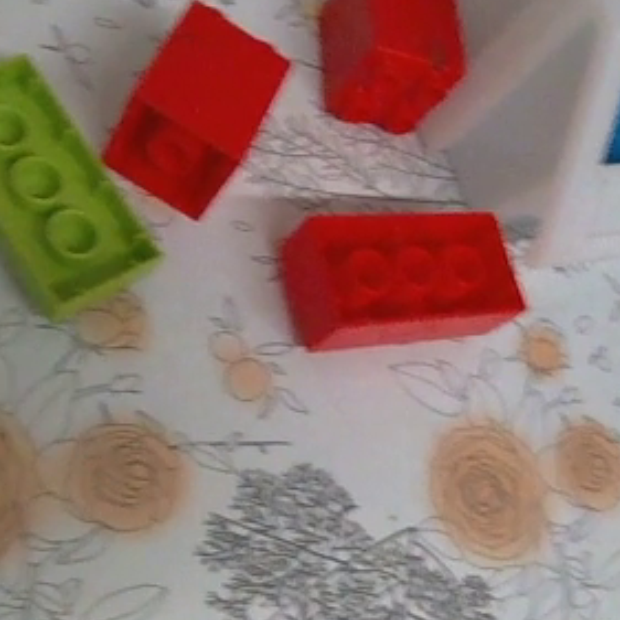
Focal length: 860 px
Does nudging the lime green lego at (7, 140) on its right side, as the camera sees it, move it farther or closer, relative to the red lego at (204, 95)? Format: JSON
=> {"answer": "farther"}
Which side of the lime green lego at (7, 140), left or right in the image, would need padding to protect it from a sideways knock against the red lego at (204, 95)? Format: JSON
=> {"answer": "right"}
